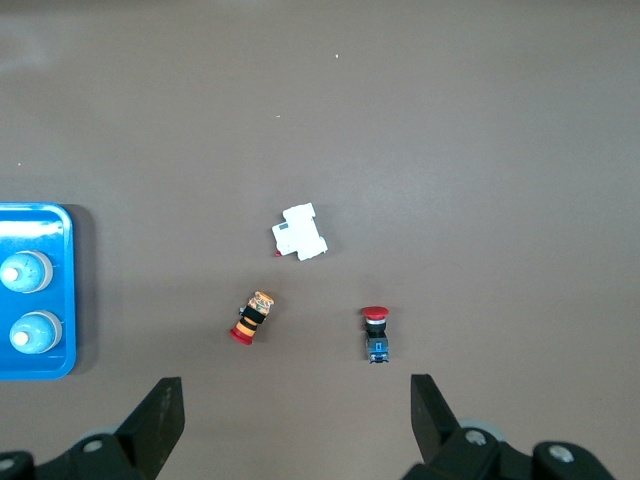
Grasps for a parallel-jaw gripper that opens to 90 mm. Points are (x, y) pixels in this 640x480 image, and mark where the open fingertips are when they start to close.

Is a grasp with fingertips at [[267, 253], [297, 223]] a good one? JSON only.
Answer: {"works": false, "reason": "finger_hits_object"}

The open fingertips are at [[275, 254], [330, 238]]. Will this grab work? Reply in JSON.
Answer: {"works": true}

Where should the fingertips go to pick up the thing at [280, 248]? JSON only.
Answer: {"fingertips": [[290, 205], [306, 262]]}

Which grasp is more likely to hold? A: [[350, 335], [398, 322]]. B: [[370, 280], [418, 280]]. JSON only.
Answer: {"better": "A", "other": "misses"}

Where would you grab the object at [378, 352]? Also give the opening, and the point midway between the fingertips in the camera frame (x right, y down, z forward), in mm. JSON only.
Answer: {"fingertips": [[359, 332], [391, 331]], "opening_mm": 50, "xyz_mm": [82, 138, 592]}

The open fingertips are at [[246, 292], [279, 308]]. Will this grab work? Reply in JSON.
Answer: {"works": true}

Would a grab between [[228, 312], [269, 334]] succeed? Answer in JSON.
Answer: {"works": true}

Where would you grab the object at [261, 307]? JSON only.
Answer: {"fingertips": [[236, 304], [269, 323]]}

